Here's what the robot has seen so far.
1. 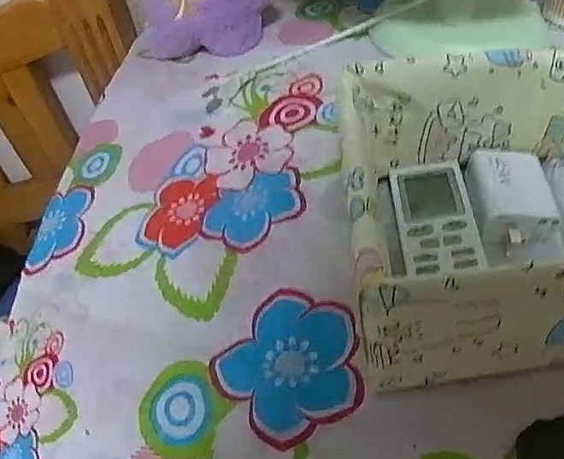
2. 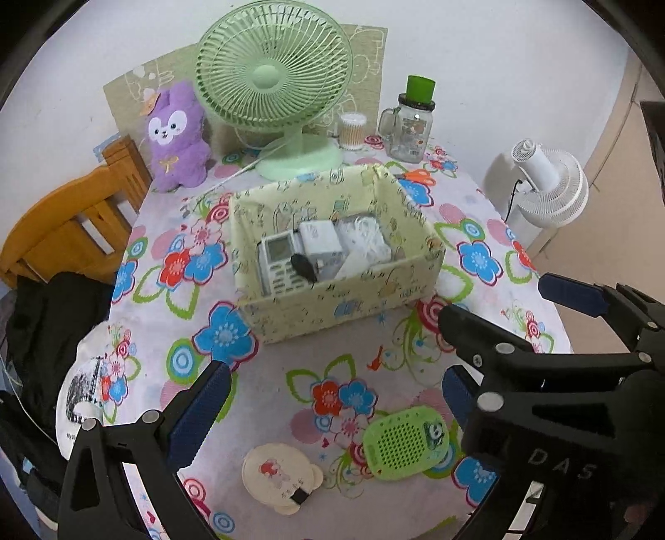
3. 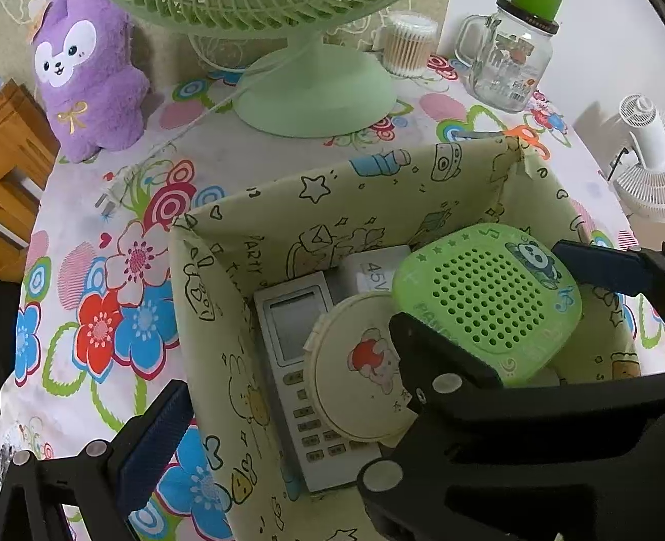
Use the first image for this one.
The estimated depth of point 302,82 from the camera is 0.454 metres.
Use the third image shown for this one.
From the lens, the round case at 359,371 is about 0.135 metres away.
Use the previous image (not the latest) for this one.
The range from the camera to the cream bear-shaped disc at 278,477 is 0.201 metres.
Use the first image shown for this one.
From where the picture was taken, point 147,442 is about 0.270 metres away.
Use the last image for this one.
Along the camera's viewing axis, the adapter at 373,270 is 0.178 metres out.
